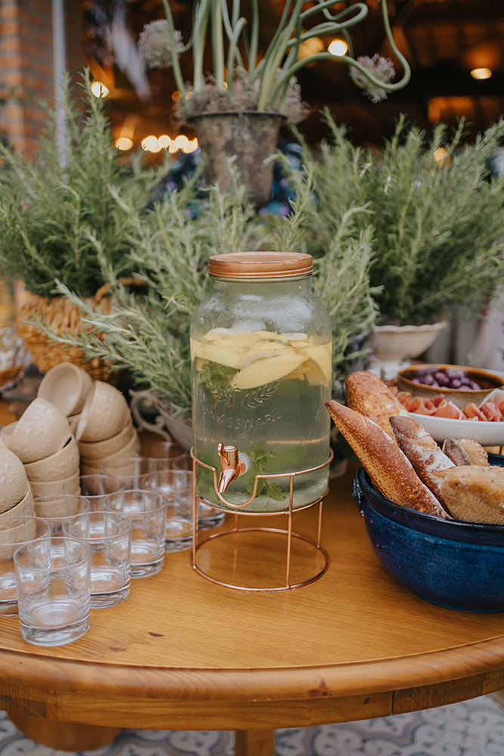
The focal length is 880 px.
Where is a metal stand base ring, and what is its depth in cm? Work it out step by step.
Position in the image: (261, 531)
Edge pixels: (192, 558), (328, 559)
Apparent span = sqrt((328 - 192)^2 + (559 - 558)^2) = 136 px
True span: about 16.9 cm
Distance = focal length * true span / apparent span = 880 * 16.9 / 136 = 109.4 cm
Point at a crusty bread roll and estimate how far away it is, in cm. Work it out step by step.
Position in the image: (383, 460)
Edge pixels: (330, 401), (440, 516)
Apparent span = sqrt((440 - 330)^2 + (516 - 401)^2) = 159 px
True span: about 16.5 cm
Distance = focal length * true span / apparent span = 880 * 16.5 / 159 = 91.3 cm
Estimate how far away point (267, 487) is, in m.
0.964
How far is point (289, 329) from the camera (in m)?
0.949
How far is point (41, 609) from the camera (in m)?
0.884
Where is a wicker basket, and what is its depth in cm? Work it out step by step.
Position in the image: (60, 325)
Edge pixels: (16, 317), (123, 372)
Apparent span = sqrt((123 - 16)^2 + (372 - 317)^2) = 120 px
True span: about 17.9 cm
Distance = focal length * true span / apparent span = 880 * 17.9 / 120 = 131.3 cm
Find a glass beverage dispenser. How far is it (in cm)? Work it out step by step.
Position in the image: (261, 381)
Edge pixels: (261, 252), (261, 510)
Apparent span = 510 - 252 = 258 px
True span: about 28.1 cm
Distance = focal length * true span / apparent span = 880 * 28.1 / 258 = 95.8 cm
